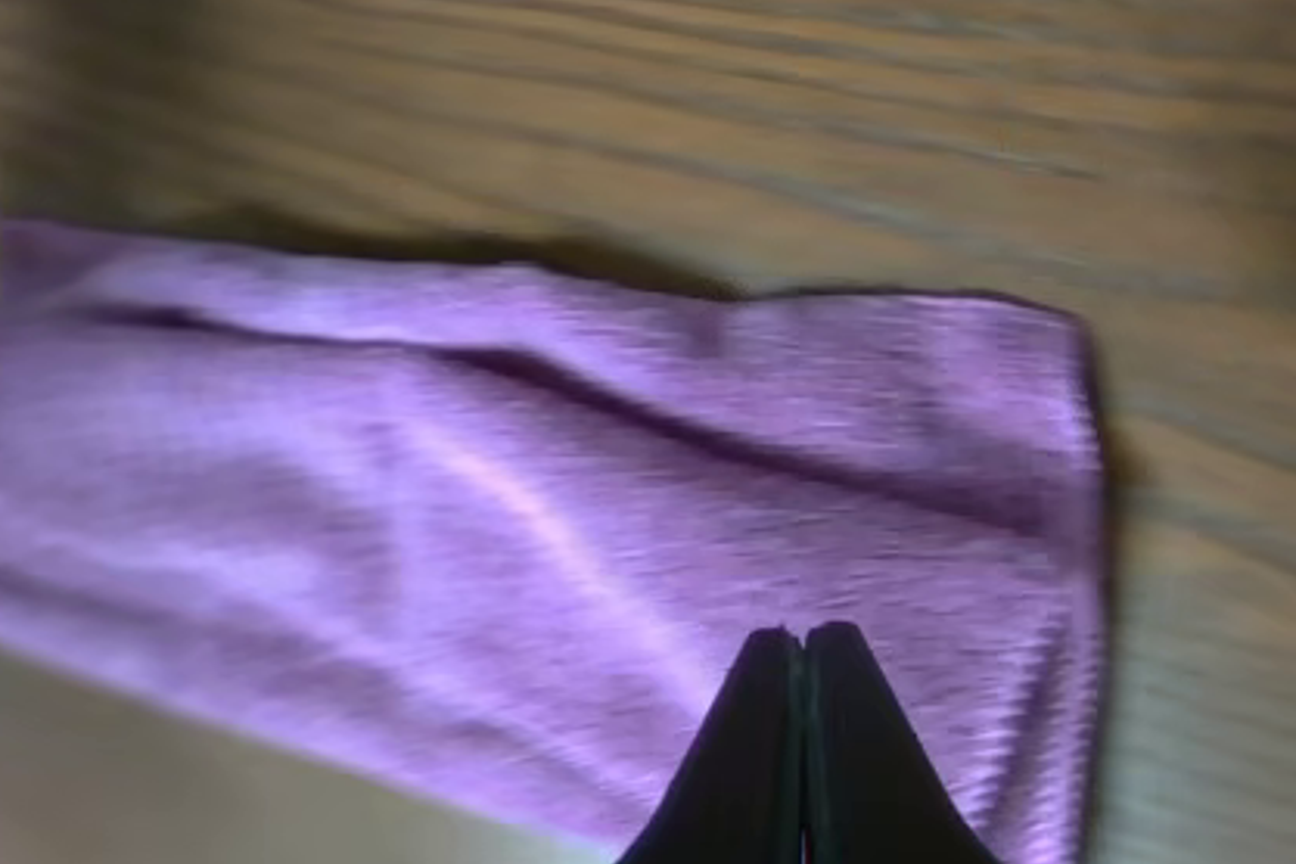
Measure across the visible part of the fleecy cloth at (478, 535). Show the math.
Physical span ≈ 11.7 cm
Edge pixels: (447, 800), (511, 267)
Apparent span = √((511 - 447)² + (800 - 267)²) = 537 px
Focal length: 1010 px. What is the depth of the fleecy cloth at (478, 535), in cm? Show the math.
Depth = focal length · physical span / apparent span = 1010 · 11.7 / 537 = 22.0 cm
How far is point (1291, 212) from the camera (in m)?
0.16
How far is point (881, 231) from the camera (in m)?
0.18
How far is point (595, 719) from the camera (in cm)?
20.2
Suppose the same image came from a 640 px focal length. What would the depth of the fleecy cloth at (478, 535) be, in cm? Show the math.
Depth = focal length · physical span / apparent span = 640 · 11.7 / 537 = 13.9 cm
